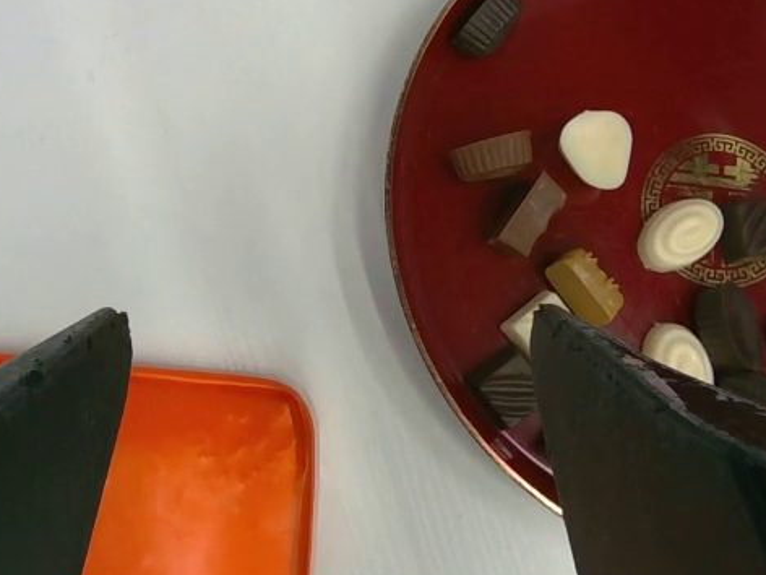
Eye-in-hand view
To carry something from the gold emblem over to the orange lid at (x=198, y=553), which direction in the camera image does the arm travel, left or right?
a: left b: right
a

The gripper is over the gold emblem and must go to the orange lid. Which way across the image should it move, right or left?
a: left b: right
a

In image coordinates where y increases downward, which object has the bigger y value: the orange lid or the gold emblem?
a: the orange lid b: the gold emblem
a

Which has less clearance from the photo's bottom edge, the orange lid or the gold emblem?
a: the gold emblem b: the orange lid
b

